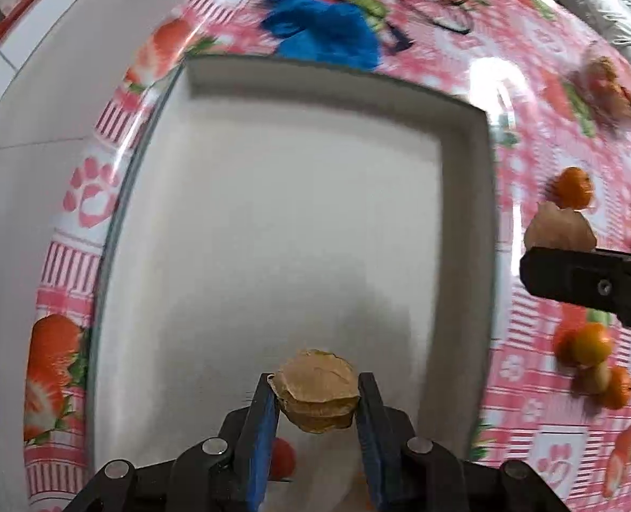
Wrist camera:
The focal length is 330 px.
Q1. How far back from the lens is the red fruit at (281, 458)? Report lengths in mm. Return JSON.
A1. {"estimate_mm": 145}

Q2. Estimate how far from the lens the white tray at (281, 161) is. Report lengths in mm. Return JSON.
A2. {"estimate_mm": 201}

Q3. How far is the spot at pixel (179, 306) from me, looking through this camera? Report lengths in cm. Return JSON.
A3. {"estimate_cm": 17.6}

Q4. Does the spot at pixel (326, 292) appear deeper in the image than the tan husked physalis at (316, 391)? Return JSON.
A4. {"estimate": true}

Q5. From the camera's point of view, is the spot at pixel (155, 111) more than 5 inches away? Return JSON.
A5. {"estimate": true}

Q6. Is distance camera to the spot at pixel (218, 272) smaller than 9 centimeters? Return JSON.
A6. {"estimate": false}

